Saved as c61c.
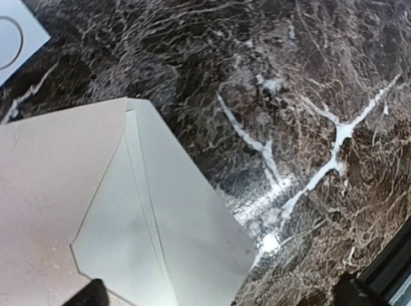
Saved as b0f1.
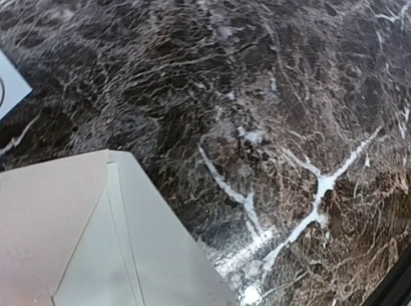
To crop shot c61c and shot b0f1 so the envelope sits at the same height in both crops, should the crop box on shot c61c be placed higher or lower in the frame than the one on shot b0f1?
Higher

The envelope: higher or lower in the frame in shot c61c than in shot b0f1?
Higher

